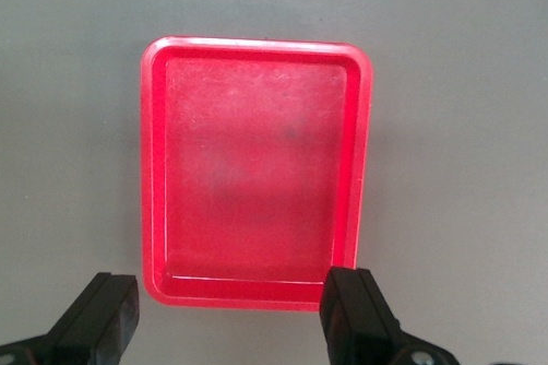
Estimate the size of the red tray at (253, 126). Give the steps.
Actual span ≈ 32.9 cm
Edges: (247, 307), (258, 40)
Apparent span = √((258 - 247)² + (307 - 40)²) = 267 px
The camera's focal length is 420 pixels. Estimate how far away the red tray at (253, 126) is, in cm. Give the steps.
Distance from the camera = focal length × actual span / apparent span = 420 × 32.9 / 267 = 51.8 cm
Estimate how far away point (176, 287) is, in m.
0.54
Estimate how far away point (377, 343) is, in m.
0.15
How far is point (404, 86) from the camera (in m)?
0.51
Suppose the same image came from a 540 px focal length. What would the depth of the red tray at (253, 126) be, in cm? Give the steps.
Distance from the camera = focal length × actual span / apparent span = 540 × 32.9 / 267 = 66.5 cm
